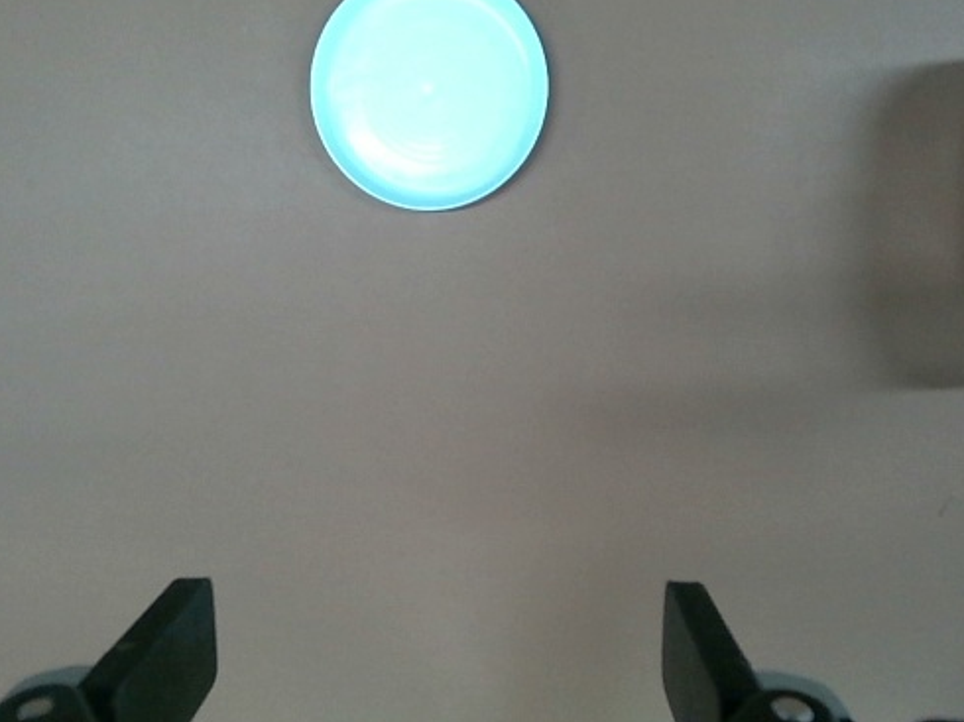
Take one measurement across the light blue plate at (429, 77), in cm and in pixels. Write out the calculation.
Real size ≈ 18.4 cm
Opposite edges: (311, 86), (547, 86)
Size in the image = 547 - 311 = 236 px
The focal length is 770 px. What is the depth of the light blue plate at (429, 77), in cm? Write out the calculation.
Depth = focal length · real size / size in the image = 770 · 18.4 / 236 = 60.0 cm
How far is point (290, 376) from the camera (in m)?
0.651
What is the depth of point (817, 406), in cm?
63.2
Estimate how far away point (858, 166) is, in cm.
59.9
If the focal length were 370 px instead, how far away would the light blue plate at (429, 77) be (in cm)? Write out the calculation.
Depth = focal length · real size / size in the image = 370 · 18.4 / 236 = 28.8 cm
